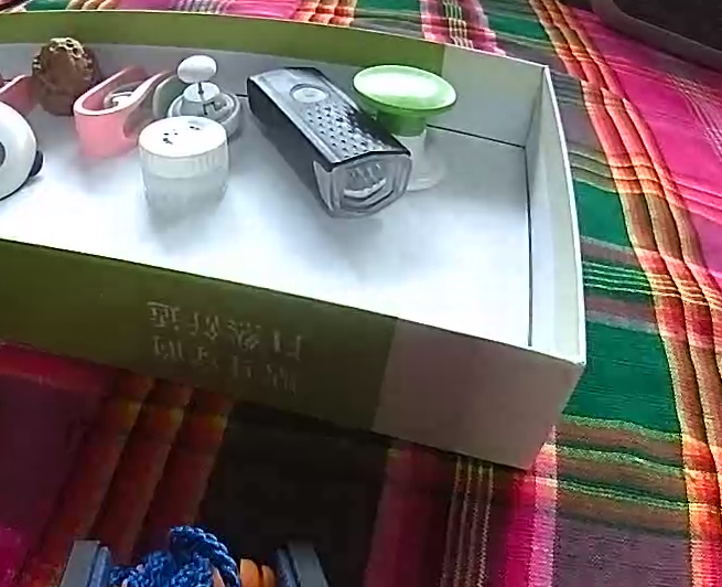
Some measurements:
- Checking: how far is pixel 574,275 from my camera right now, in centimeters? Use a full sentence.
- The camera is separated from pixel 574,275 by 14.5 cm.
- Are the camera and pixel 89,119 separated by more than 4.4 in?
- Yep.
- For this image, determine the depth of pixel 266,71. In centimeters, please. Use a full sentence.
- Pixel 266,71 appears at a camera distance of 24.8 cm.
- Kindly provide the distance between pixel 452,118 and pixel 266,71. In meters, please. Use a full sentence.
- Pixel 452,118 and pixel 266,71 sit about 0.071 m from each other.
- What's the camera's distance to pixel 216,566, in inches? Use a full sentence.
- From the viewpoint of this photo, pixel 216,566 is 4.0 in away.
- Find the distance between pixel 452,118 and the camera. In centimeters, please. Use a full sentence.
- The estimated depth of pixel 452,118 from the camera is 24.7 cm.
